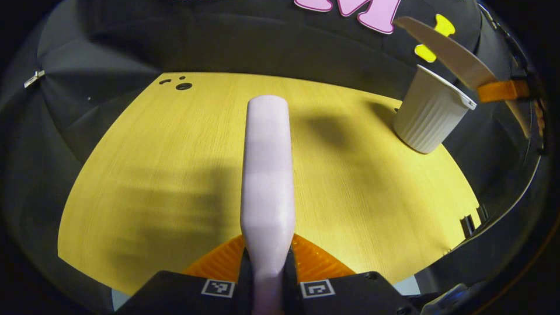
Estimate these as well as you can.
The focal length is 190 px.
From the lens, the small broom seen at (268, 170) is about 118 mm away.
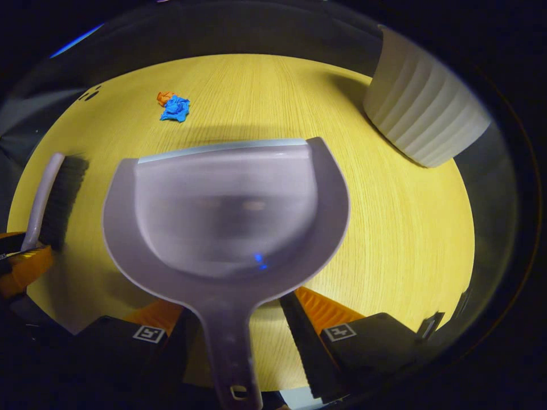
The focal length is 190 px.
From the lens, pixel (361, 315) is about 86 mm away.
